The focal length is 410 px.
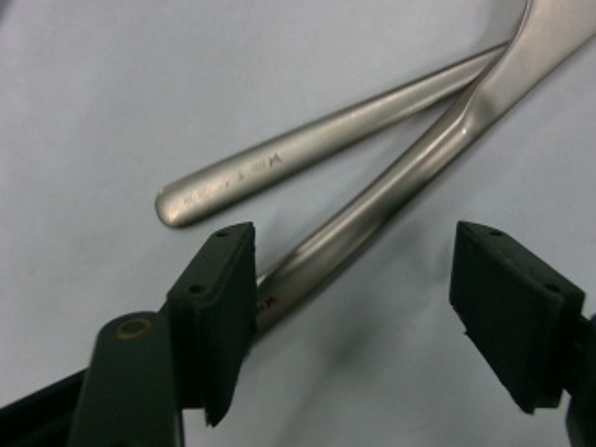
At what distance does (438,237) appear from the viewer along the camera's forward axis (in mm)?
111

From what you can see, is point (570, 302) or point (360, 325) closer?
point (570, 302)

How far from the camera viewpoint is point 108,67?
11.5cm

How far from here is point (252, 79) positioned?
0.366 ft

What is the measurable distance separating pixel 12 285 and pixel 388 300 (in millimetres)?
110

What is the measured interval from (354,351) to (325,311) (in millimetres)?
15

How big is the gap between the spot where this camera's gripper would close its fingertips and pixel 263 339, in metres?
0.038

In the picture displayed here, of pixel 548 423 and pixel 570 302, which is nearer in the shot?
pixel 570 302

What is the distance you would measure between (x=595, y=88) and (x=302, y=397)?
119 millimetres

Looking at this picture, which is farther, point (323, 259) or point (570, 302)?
point (323, 259)

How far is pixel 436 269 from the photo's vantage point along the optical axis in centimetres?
11.2

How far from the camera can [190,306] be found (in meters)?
0.066

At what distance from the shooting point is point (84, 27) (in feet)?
0.374

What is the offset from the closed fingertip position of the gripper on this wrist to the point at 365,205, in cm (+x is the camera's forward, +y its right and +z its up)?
(-0.2, 0.2, 1.2)

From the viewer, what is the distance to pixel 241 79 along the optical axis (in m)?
0.112

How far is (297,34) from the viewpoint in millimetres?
109

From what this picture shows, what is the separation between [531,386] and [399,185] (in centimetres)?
5.8

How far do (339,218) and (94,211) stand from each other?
2.77 inches

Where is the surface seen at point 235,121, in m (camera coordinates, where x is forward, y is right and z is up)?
(0.113, -0.017, 0.028)

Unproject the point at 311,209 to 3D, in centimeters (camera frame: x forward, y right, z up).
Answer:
(11.3, 0.4, 0.4)

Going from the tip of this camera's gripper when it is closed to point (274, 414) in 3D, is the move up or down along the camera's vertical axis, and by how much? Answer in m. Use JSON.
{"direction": "down", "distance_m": 0.049}

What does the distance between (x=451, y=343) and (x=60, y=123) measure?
0.128 meters

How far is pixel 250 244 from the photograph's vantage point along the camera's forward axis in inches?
3.59

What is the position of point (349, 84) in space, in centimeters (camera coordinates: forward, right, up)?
(11.0, 1.4, 3.8)

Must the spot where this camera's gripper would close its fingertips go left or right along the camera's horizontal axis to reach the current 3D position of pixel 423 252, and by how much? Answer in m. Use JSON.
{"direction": "right", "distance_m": 0.019}
